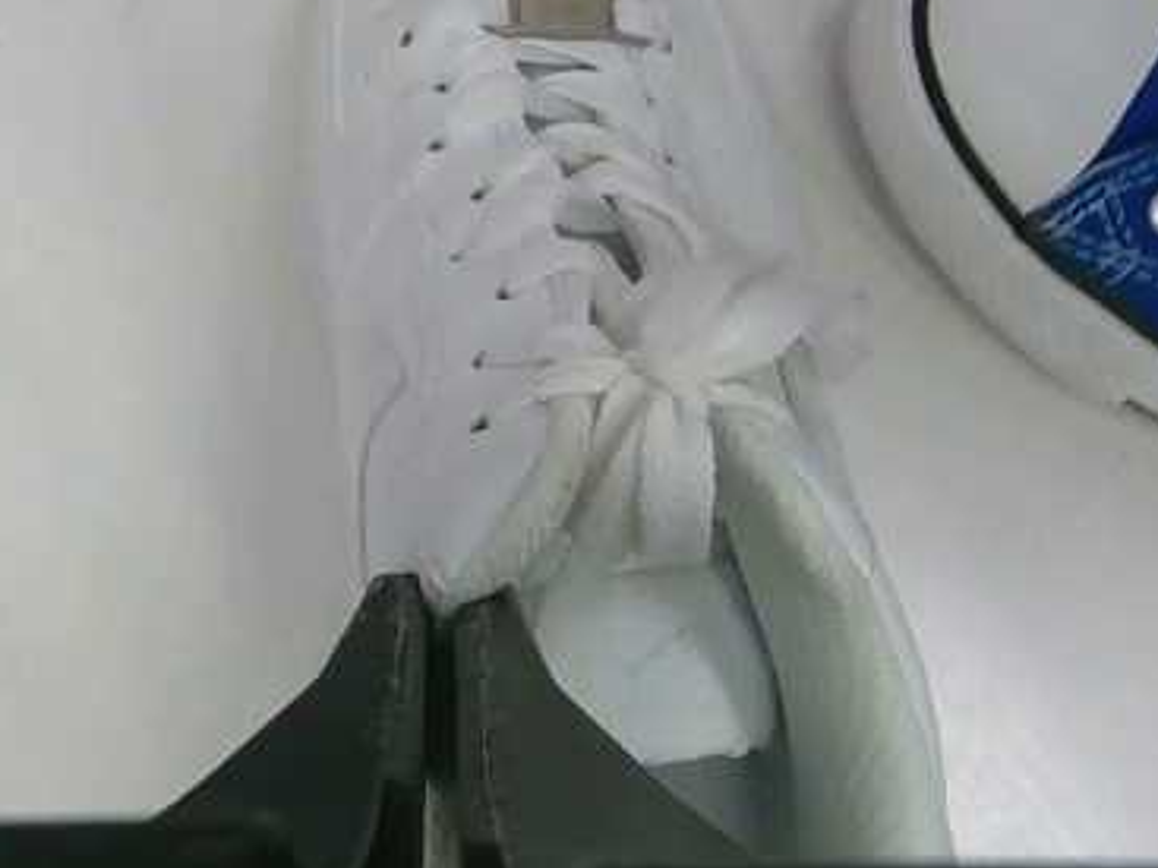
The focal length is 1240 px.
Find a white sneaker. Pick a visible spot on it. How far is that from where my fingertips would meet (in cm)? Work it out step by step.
Where the fingertips would meet: pixel (443, 612), depth ≈ 14.9 cm
White sneaker: pixel (585, 418), depth ≈ 14.5 cm
Ahead = object depth − fingertip depth = 14.5 − 14.9 = -0.4 cm
Right of the fingertips ≈ 1.7 cm
Down from the fingertips ≈ -2.3 cm
Straight-line distance = √(ahead² + right² + down²) = √((-0.4)² + 1.7² + (-2.3)²) = 2.9 cm
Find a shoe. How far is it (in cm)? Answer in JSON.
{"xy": [1146, 143], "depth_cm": 23.7}
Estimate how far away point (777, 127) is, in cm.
28.0
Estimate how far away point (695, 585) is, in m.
0.156
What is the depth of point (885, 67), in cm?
25.6
